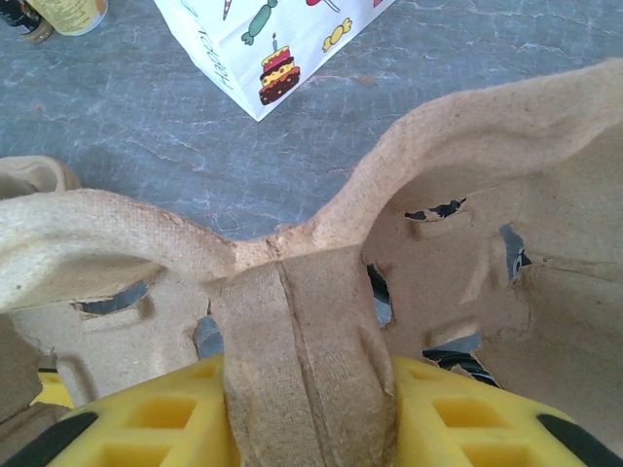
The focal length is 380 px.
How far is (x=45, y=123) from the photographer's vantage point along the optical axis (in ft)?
1.406

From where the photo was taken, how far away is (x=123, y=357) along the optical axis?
0.107 meters

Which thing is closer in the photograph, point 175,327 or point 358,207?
point 358,207

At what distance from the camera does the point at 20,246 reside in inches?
2.59

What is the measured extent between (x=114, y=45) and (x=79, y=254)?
18.94 inches

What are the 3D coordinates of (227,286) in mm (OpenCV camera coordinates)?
(-16, 10, 70)

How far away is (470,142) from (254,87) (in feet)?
1.008

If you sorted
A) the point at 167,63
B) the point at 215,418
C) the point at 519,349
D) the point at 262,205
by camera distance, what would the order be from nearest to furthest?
the point at 215,418, the point at 519,349, the point at 262,205, the point at 167,63

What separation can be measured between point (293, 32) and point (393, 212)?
28.0 centimetres

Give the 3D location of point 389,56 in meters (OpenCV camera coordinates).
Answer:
(0.076, -0.178, 0.389)

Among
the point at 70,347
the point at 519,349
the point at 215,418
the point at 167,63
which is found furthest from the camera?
the point at 167,63

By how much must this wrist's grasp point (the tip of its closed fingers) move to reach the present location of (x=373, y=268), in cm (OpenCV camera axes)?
(1.8, -2.3, 2.6)

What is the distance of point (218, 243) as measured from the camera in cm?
6.7

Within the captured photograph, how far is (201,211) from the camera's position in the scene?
14.54 inches

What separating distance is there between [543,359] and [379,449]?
9.2 cm

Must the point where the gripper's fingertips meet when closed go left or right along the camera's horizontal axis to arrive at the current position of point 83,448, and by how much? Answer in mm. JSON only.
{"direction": "left", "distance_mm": 34}

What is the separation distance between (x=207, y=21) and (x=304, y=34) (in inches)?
4.11

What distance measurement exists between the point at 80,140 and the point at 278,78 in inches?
9.23

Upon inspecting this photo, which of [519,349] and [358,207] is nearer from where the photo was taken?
[358,207]

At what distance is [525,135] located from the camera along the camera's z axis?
0.254 ft

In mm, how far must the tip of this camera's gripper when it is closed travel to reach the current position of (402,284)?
44

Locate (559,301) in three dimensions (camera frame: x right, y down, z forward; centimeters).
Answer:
(8.2, 2.4, 12.8)

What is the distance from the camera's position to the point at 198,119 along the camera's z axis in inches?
15.76

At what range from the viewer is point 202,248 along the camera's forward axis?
66 millimetres

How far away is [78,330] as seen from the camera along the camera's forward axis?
10.5 cm

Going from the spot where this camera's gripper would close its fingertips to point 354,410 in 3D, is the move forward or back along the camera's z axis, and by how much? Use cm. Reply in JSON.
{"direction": "back", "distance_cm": 2.6}

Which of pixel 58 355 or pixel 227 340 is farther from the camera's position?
pixel 58 355
